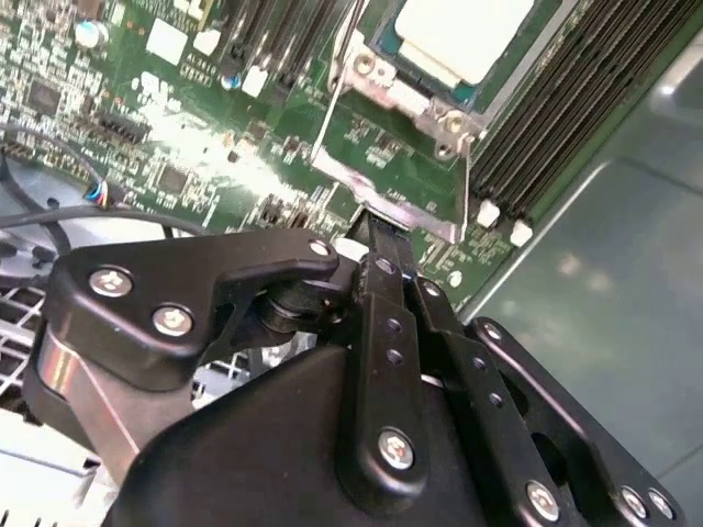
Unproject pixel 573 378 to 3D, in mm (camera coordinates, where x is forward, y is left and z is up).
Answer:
(165, -86, -45)

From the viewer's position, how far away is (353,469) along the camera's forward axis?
0.200ft

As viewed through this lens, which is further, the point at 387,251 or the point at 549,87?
the point at 549,87

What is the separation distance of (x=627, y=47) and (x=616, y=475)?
178 millimetres

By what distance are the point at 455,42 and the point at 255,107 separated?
0.09 meters

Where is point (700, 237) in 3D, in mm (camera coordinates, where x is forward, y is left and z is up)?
(146, -119, 8)

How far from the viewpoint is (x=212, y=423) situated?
63mm

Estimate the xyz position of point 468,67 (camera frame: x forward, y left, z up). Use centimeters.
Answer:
(17.7, -4.8, 7.9)

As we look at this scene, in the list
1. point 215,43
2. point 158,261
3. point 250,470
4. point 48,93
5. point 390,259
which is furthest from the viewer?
point 48,93

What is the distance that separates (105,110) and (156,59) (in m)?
0.03

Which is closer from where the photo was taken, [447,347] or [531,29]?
[447,347]

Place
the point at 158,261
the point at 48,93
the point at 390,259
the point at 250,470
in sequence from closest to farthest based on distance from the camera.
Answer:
the point at 250,470, the point at 158,261, the point at 390,259, the point at 48,93

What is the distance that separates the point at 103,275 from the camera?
2.83 inches

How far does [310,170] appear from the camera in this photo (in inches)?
7.99

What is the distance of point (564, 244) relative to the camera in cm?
20.2

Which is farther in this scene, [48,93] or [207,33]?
[48,93]

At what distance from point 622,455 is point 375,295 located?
0.07 m

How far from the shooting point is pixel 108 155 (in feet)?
0.64

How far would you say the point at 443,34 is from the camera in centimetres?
17.0

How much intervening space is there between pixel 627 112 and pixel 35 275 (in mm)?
304

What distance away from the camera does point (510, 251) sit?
230mm

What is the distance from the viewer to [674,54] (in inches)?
7.35

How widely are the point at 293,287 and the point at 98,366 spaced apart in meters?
0.05
